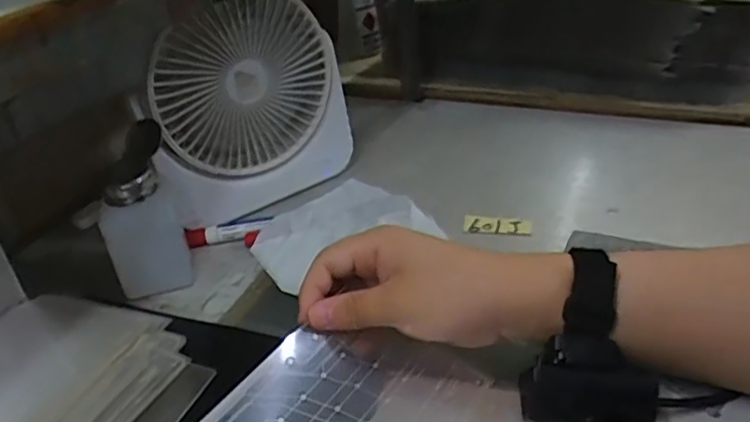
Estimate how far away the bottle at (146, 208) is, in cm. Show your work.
Opposite edges: (134, 123), (175, 290)
True size ≈ 13.4 cm
Apparent size = √((175 − 134)² + (290 − 123)²) = 172 px
Focal length ≈ 630 px
Depth = focal length × true size ÷ apparent size = 630 × 13.4 ÷ 172 = 49.1 cm
